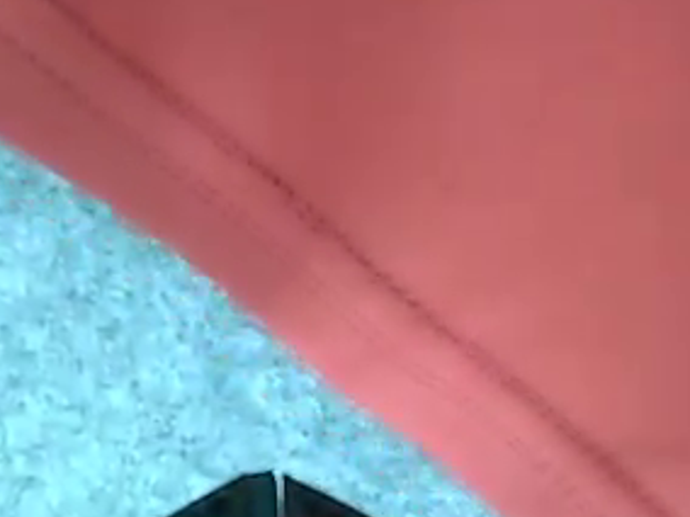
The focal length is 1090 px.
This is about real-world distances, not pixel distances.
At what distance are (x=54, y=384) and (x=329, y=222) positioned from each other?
1.92 inches

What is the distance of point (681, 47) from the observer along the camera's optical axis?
0.14m

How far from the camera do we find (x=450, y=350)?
0.15 metres

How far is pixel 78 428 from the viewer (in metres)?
0.16

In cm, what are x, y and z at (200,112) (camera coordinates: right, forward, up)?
(-1.8, 13.9, 1.8)

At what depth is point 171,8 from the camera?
135 millimetres

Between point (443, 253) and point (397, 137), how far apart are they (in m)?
0.02

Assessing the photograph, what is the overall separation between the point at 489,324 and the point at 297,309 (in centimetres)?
2.6

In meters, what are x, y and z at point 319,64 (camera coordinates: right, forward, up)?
(-0.003, 0.138, 0.024)

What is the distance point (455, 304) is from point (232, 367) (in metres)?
0.03

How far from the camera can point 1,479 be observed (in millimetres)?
164

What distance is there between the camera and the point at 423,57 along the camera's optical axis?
5.46 inches

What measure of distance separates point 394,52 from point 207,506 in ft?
0.20

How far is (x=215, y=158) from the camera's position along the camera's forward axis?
14.1 cm

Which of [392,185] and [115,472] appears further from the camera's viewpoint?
[115,472]

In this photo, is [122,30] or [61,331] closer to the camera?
[122,30]

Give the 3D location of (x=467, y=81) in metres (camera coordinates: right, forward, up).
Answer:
(0.016, 0.140, 0.022)

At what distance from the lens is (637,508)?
158mm

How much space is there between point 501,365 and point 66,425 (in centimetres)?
6.5

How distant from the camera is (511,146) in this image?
5.64 inches
